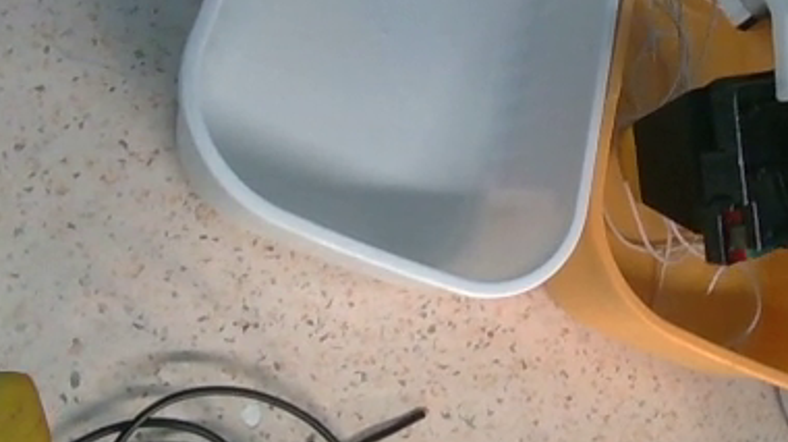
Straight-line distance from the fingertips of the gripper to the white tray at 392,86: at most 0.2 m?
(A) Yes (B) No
B
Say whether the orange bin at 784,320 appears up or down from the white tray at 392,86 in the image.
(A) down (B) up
A
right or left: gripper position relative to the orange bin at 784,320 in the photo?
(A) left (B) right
A
